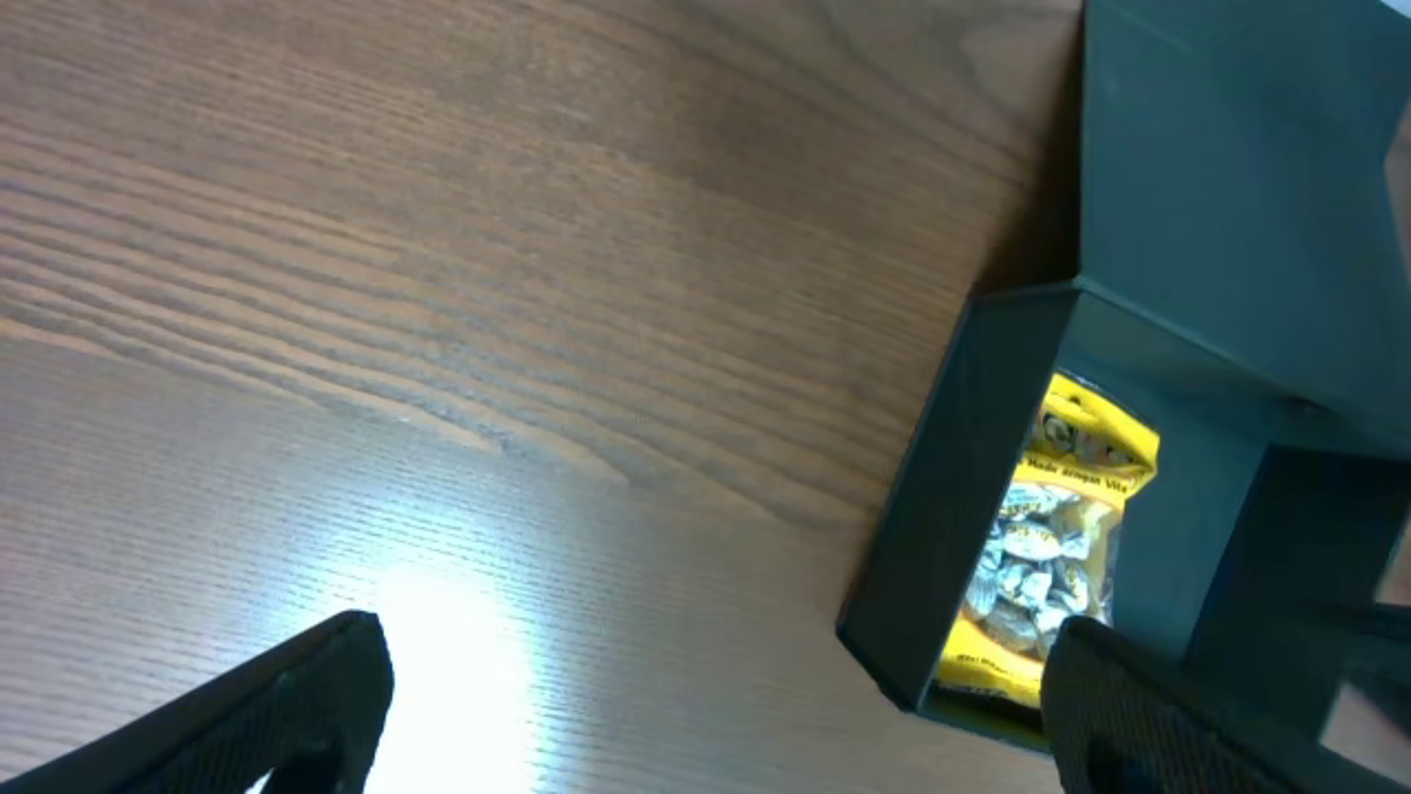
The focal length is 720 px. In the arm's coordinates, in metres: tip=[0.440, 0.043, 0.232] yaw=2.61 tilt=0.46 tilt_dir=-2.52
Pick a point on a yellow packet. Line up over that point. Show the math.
Yellow packet: pixel (1041, 581)
Spot straight below the gripper: (606, 449)
Error right in the image: about 0.194 m
Error up in the image: about -0.058 m
Image right, in the arm's axes = (cos(yaw), sin(yaw)) = (cos(2.61), sin(2.61)) = (-0.862, 0.507)
Image up, in the arm's axes = (-sin(yaw), cos(yaw)) = (-0.507, -0.862)
Move = error right * image right + error up * image up = 0.194 * (-0.862, 0.507) + (-0.058) * (-0.507, -0.862) = (-0.138, 0.148) m
Target = tip + move = (0.440, 0.043) + (-0.138, 0.148) = (0.302, 0.191) m
Length of the move = sqrt((-0.138)^2 + 0.148^2) = 0.202 m
Lined up before the move (within 0.02 m)? 0.202 >= 0.02, so no
